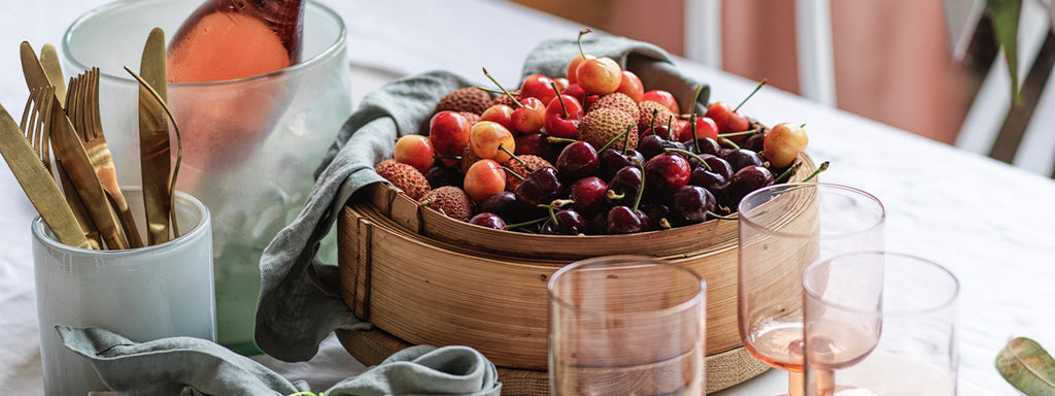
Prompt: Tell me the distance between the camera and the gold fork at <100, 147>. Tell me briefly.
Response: Estimated at 71.5 cm.

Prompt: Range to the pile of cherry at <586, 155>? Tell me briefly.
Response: Looks like 73.5 cm.

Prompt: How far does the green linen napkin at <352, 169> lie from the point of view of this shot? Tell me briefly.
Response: 75.3 cm, roughly.

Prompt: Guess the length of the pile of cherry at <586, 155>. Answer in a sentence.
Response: That's around 22.9 cm.

